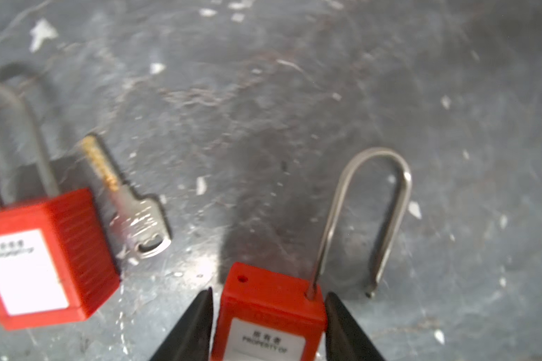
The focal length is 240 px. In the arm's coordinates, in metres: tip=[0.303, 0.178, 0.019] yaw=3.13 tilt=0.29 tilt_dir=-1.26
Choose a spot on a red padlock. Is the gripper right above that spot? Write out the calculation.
Red padlock: pixel (266, 307)
Going straight down, the gripper lands at: (265, 302)
Offset right in the image ≈ 0.001 m
Offset up in the image ≈ 0.009 m (measured in the arm's xy plane; from this camera angle, the point appears below the landing spot)
Image right, in the arm's axes = (cos(yaw), sin(yaw)) = (cos(3.13), sin(3.13)) = (-1.000, 0.012)
Image up, in the arm's axes = (-sin(yaw), cos(yaw)) = (-0.012, -1.000)
Move = offset right · image right + offset up · image up = 0.001 · (-1.000, 0.012) + 0.009 · (-0.012, -1.000) = (-0.001, -0.009) m
Target = tip + move = (0.303, 0.178) + (-0.001, -0.009) = (0.302, 0.169) m
Distance to move = √((-0.001)² + (-0.009)²) = 0.009 m
Lined up (within 0.02 m)? 0.009 < 0.02, so yes
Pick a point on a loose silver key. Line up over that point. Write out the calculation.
Loose silver key: pixel (135, 220)
Going straight down, the gripper lands at: (265, 302)
Offset right in the image ≈ -0.056 m
Offset up in the image ≈ 0.027 m
Image right, in the arm's axes = (cos(yaw), sin(yaw)) = (cos(3.13), sin(3.13)) = (-1.000, 0.012)
Image up, in the arm's axes = (-sin(yaw), cos(yaw)) = (-0.012, -1.000)
Move = offset right · image right + offset up · image up = -0.056 · (-1.000, 0.012) + 0.027 · (-0.012, -1.000) = (0.056, -0.028) m
Target = tip + move = (0.303, 0.178) + (0.056, -0.028) = (0.359, 0.150) m
Distance to move = √(0.056² + (-0.028)²) = 0.063 m
Lined up before moving (within 0.02 m)? 0.063 ≥ 0.02, so no
